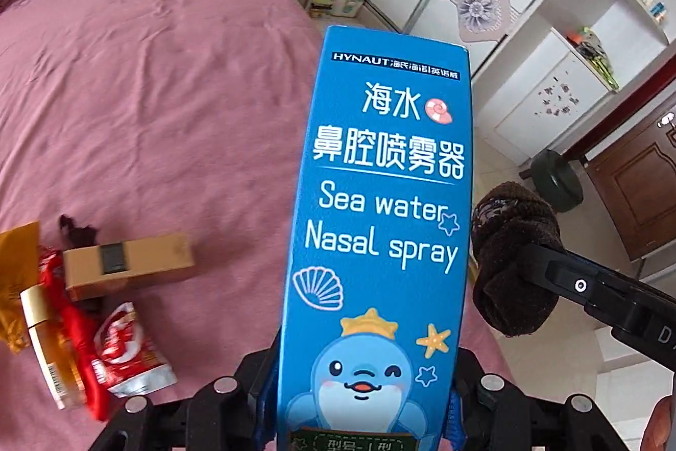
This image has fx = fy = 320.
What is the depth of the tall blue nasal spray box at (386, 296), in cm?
7.9
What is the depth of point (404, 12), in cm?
139.3
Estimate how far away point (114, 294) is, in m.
0.241
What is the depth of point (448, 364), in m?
0.074
